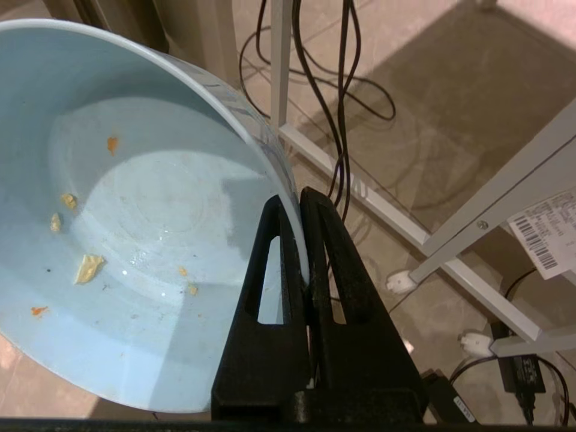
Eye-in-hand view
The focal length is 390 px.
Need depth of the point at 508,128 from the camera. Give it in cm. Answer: 88.9cm
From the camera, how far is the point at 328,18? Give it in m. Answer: 1.003m
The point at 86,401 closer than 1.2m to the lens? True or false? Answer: true
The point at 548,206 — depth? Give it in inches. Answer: 18.4in
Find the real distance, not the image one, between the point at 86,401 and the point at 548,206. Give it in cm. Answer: 74.6cm
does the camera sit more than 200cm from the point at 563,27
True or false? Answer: false
